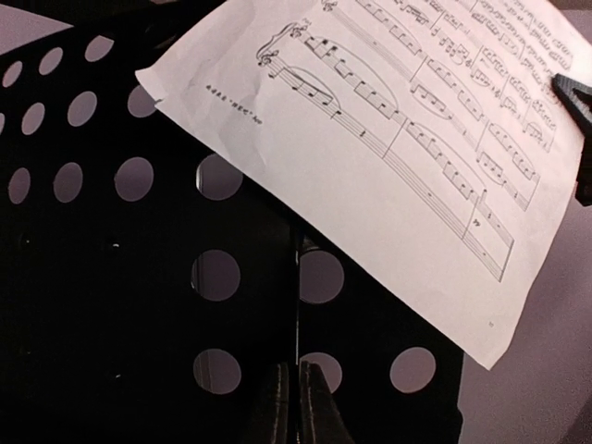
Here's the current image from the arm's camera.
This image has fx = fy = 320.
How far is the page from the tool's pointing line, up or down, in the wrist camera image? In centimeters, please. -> Up 7 cm.
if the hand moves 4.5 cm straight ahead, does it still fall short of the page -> Yes.
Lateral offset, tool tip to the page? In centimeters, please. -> Right 5 cm.
